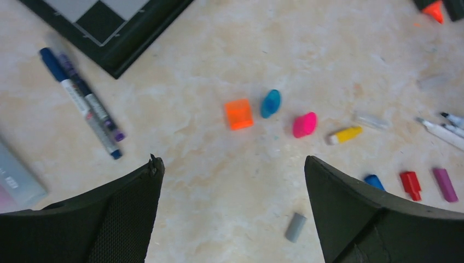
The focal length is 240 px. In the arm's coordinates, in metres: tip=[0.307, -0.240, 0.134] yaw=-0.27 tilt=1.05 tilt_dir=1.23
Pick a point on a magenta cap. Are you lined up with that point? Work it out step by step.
Magenta cap: at (305, 123)
Where the gripper would land, going straight down: (223, 167)
Gap right in the picture ≈ 0.083 m
Gap up in the picture ≈ 0.046 m
Picture right, in the arm's axes = (cos(yaw), sin(yaw)) = (cos(-0.27), sin(-0.27)) = (0.964, -0.267)
Picture up, in the arm's axes = (-sin(yaw), cos(yaw)) = (0.267, 0.964)
Move = gap right · picture right + gap up · picture up = 0.083 · (0.964, -0.267) + 0.046 · (0.267, 0.964) = (0.092, 0.022) m
Goal = tip + move = (0.307, -0.240) + (0.092, 0.022) = (0.399, -0.218) m
Distance to move = √(0.092² + 0.022²) = 0.095 m
Lined up (within 0.02 m)? 0.095 ≥ 0.02, so no
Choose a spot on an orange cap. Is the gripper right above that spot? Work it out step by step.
Orange cap: at (434, 11)
Where the gripper would land, going straight down: (223, 167)
Gap right in the picture ≈ 0.273 m
Gap up in the picture ≈ 0.204 m
Picture right, in the arm's axes = (cos(yaw), sin(yaw)) = (cos(-0.27), sin(-0.27)) = (0.964, -0.267)
Picture up, in the arm's axes = (-sin(yaw), cos(yaw)) = (0.267, 0.964)
Move = gap right · picture right + gap up · picture up = 0.273 · (0.964, -0.267) + 0.204 · (0.267, 0.964) = (0.318, 0.124) m
Goal = tip + move = (0.307, -0.240) + (0.318, 0.124) = (0.625, -0.116) m
Distance to move = √(0.318² + 0.124²) = 0.341 m
Lined up (within 0.02 m)? 0.341 ≥ 0.02, so no
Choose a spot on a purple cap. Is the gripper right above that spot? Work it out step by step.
Purple cap: at (440, 172)
Where the gripper would land, going straight down: (223, 167)
Gap right in the picture ≈ 0.262 m
Gap up in the picture ≈ -0.005 m
Picture right, in the arm's axes = (cos(yaw), sin(yaw)) = (cos(-0.27), sin(-0.27)) = (0.964, -0.267)
Picture up, in the arm's axes = (-sin(yaw), cos(yaw)) = (0.267, 0.964)
Move = gap right · picture right + gap up · picture up = 0.262 · (0.964, -0.267) + (-0.005) · (0.267, 0.964) = (0.251, -0.075) m
Goal = tip + move = (0.307, -0.240) + (0.251, -0.075) = (0.558, -0.315) m
Distance to move = √(0.251² + (-0.075)²) = 0.262 m
Lined up (within 0.02 m)? 0.262 ≥ 0.02, so no
